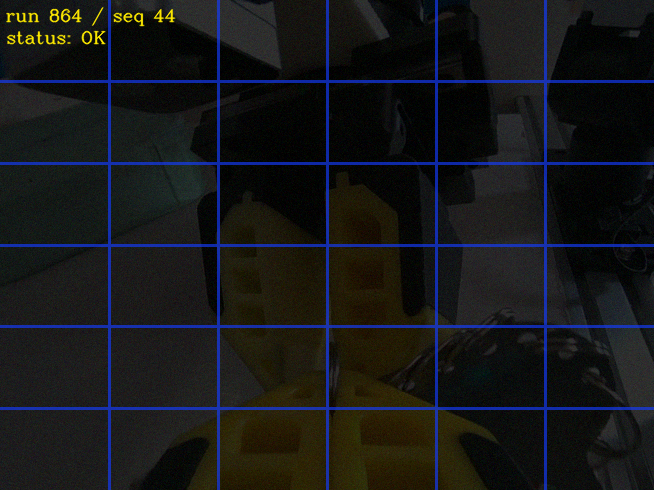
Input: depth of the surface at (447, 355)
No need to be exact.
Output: 11 cm
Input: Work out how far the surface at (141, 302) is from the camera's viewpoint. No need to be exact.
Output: 34 cm
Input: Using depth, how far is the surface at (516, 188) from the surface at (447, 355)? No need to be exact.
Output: 35 cm
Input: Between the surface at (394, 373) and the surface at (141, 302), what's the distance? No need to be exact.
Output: 30 cm
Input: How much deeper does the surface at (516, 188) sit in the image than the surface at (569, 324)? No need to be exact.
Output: 14 cm
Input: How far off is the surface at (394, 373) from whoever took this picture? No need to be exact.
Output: 10 cm
